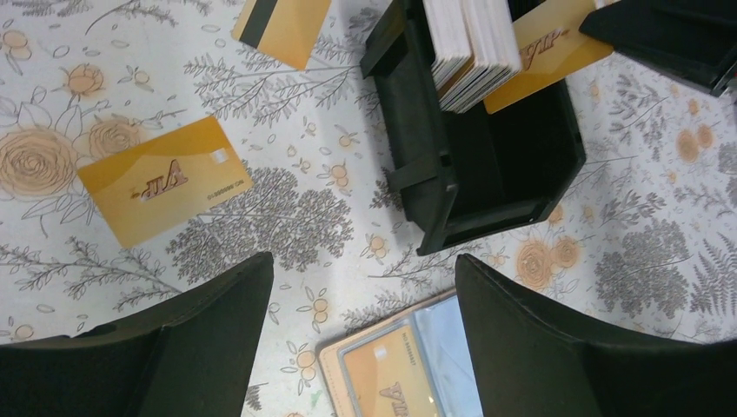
side-to-side offset of the gold card at (162, 182) from fingertips
[A] left by 12.8 cm
[B] right by 12.8 cm
Answer:
[A]
Along the approach vector, what's the offset from the TCP to the gold card at (162, 182)?
[A] 5.2 cm
[B] 8.1 cm
[C] 3.3 cm
[D] 12.7 cm
Answer:
[B]
